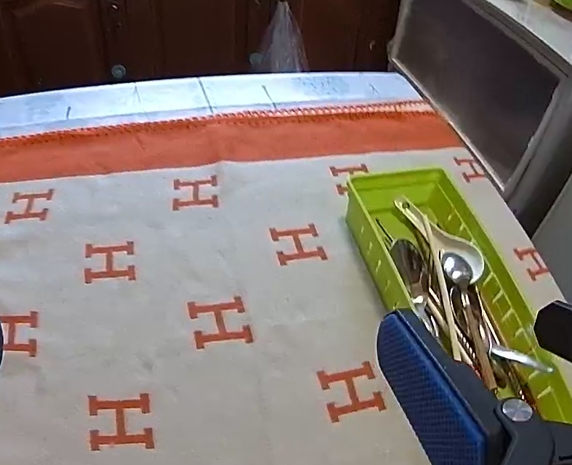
(1) How far is the point at (200, 372) from where the picture was taken?
Solution: 32.6 centimeters
(2) How far is the point at (173, 28) from where the picture was taken?
Solution: 98.9 centimeters
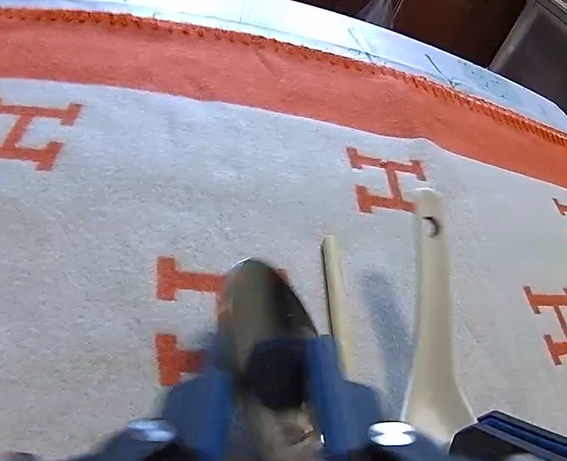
(3) How far is the point at (518, 130) from where the picture was taken?
Solution: 33.6 centimeters
(4) How far is the point at (321, 40) from where the picture was taken?
Solution: 31.3 centimeters
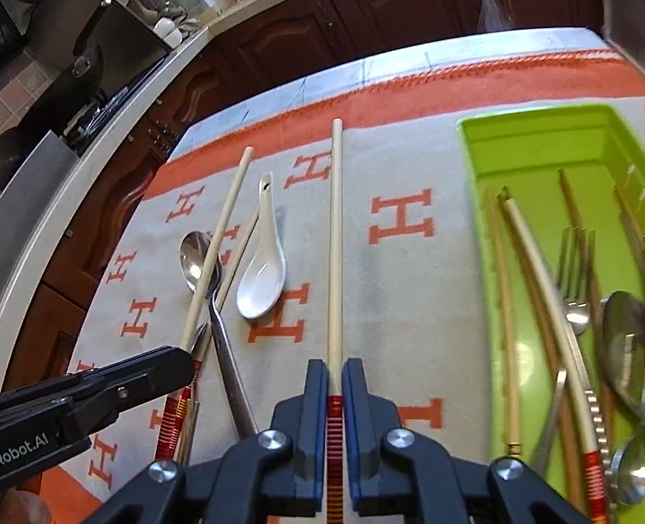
(5) How far is the point at (474, 32) from where the picture was taken?
Solution: 73.9 centimeters
(6) How far is the point at (482, 90) from where the picture was taken?
Solution: 29.0 centimeters
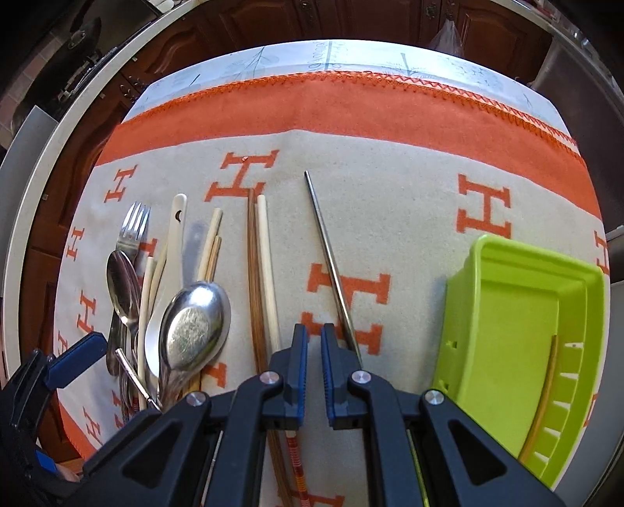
(7) How far is the point at (303, 355) from where the picture was taken?
Solution: 9.5 centimeters
(8) How far is the point at (337, 375) from where the picture was taken?
Solution: 8.1 centimeters
